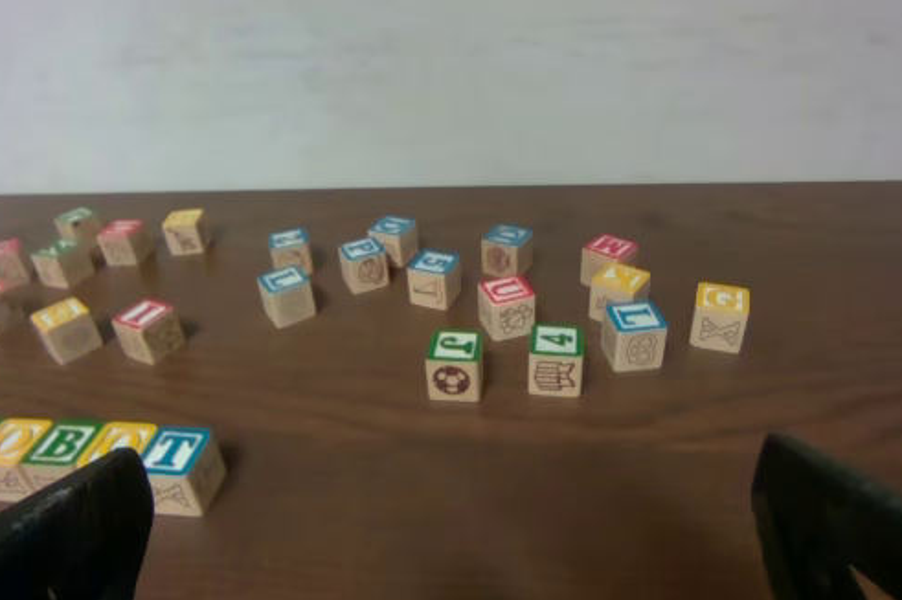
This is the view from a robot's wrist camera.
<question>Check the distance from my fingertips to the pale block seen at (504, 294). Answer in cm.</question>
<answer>roughly 30 centimetres</answer>
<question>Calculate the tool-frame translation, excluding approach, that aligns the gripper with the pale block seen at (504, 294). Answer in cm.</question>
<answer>4 centimetres right, then 10 centimetres down</answer>
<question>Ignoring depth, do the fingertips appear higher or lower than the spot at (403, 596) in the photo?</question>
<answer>higher</answer>
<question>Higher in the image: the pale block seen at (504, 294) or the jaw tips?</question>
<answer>the pale block seen at (504, 294)</answer>
